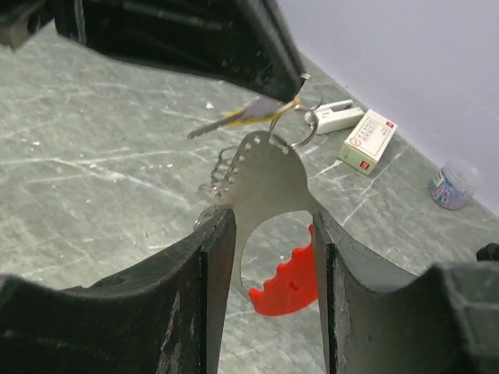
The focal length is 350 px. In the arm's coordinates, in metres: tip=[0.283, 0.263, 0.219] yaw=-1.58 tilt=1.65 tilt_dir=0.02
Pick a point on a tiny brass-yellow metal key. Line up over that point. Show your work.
Tiny brass-yellow metal key: at (265, 109)
Where the gripper would land: (212, 363)
Gap right in the picture ~ -0.014 m, after correcting for the viewing angle (in raw pixels, the point is right of the landing spot)
Gap up in the picture ~ 0.039 m
Picture right, in the arm's axes = (cos(yaw), sin(yaw)) = (cos(-1.58), sin(-1.58)) = (-0.009, -1.000)
Picture up, in the arm's axes = (-sin(yaw), cos(yaw)) = (1.000, -0.009)
Move = gap right * picture right + gap up * picture up = -0.014 * (-0.009, -1.000) + 0.039 * (1.000, -0.009) = (0.039, 0.014) m
New position = tip + move = (0.283, 0.263) + (0.039, 0.014) = (0.322, 0.277) m
Length of the move = sqrt(0.039**2 + 0.014**2) = 0.041 m
Lined up before the move (within 0.02 m)? 0.041 >= 0.02, so no
